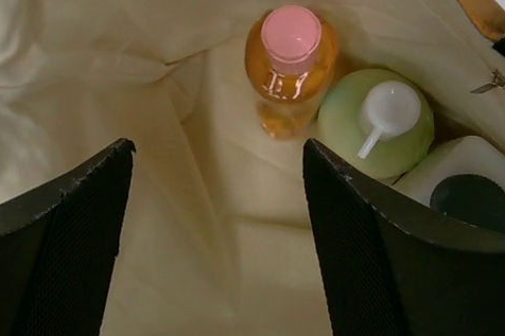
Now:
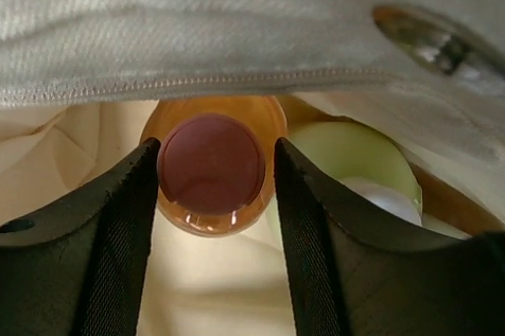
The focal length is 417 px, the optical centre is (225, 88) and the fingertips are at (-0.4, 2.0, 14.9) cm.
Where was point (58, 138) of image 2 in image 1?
[174, 88]
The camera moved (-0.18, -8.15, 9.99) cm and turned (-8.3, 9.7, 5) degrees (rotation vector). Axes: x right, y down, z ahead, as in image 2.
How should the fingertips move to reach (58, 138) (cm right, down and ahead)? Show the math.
Same point in image 1: (174, 88)
Lens distortion: small
With the camera's turn undone = (174, 88) rotated by (8.3, -9.7, -5) degrees = (97, 34)
Shift in y = 34 - 138 = -104 px
Pixels from centre = 34 - 88 = -54 px
Depth = (focal length · move down - pixels from centre · move ahead) / shift = (417 · (-8.15) - (-54) · 9.99) / (-104) = (-3398.55 - (-539.46)) / (-104) = -2859.09 / (-104) = 27.5 cm
Right of the camera = (x - centre x) · depth / focal length = (58 - 225) · 27.5 / 417 = -11.0 cm
Down from the camera = (y - centre y) · depth / focal length = (138 - 88) · 27.5 / 417 = 3.3 cm
Offset = (right, down, depth) - fingertips = (-11.0, 3.3, 27.5) - (-0.4, 2.0, 14.9) = (-10.6, 1.3, 12.6) cm
Would the fingertips close on that exact spot? no
